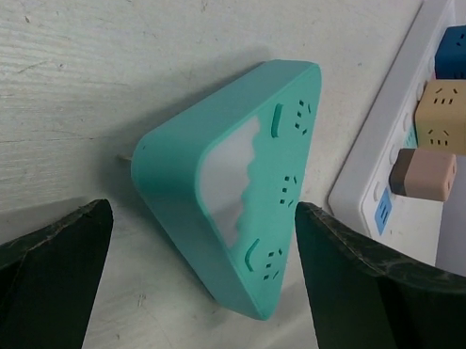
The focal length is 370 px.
If this photo were flipped vertically, top to bottom, would the teal adapter at (218, 171) be on the right or left side of the white power strip at (363, 202)? Answer: left
If a sheet were pulled sideways across the picture so it covered the tan cube at (455, 113) before the white power strip at (363, 202), which side would it come from, right or left? Answer: right
If the tan cube at (455, 113) and the teal adapter at (218, 171) traded places in a tray, with the teal adapter at (218, 171) moving to where the tan cube at (455, 113) is, which way in the image would the teal adapter at (218, 171) move, right or left? Answer: right
Which would a lidar pulse from the camera bounce back from sooner: the teal adapter at (218, 171) or the tan cube at (455, 113)? Answer: the teal adapter
Suppose the image is mirrored top-to-bottom; is the tan cube at (455, 113) then positioned higher in it than the white power strip at (363, 202)? Answer: no
Sorting the white power strip at (363, 202) and the tan cube at (455, 113) by pixel row counted from the top, smallest first, which ends up first in the list: the tan cube at (455, 113) or the white power strip at (363, 202)? Answer: the tan cube
